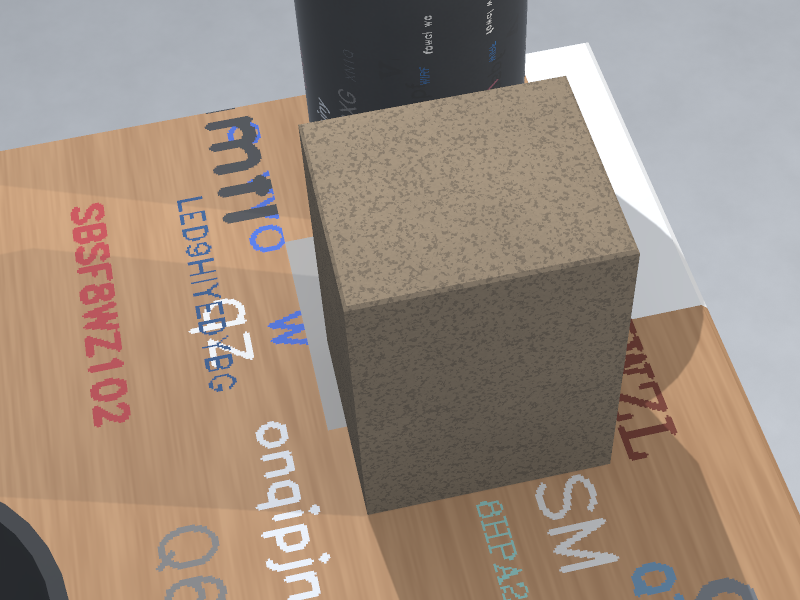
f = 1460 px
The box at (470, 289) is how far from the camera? 31.6 centimetres.
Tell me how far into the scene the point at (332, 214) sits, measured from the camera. 32.9 centimetres.
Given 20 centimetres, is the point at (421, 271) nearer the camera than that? No.
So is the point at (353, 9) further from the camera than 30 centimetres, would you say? Yes.
